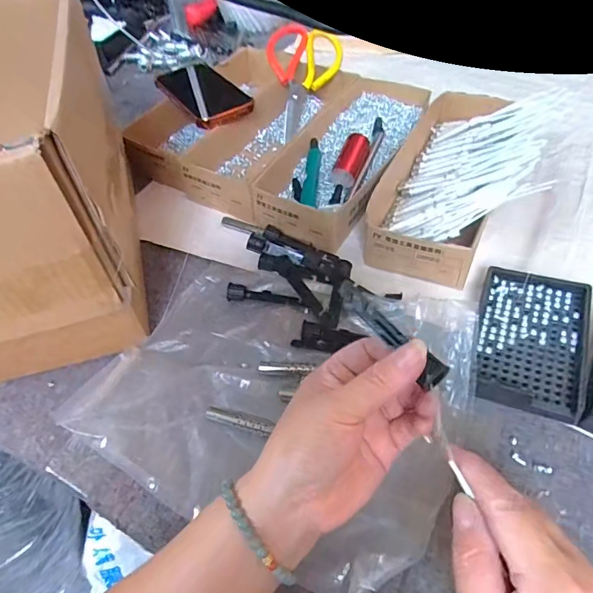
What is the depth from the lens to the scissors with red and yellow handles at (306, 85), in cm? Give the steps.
Edges: (342, 50), (283, 136)
Physical size across the line of sight: about 14.6 cm
Size in the image = sqrt((342 - 283)^2 + (136 - 50)^2) = 104 px
Focal length: about 470 px
Distance from the camera = focal length * physical size / size in the image = 470 * 14.6 / 104 = 66.0 cm
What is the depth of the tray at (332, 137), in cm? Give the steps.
Edges: (379, 79), (288, 234)
Physical size across the line of sight: about 22.3 cm
Size in the image = sqrt((379 - 288)^2 + (234 - 79)^2) = 180 px
Distance from the camera = focal length * physical size / size in the image = 470 * 22.3 / 180 = 58.2 cm
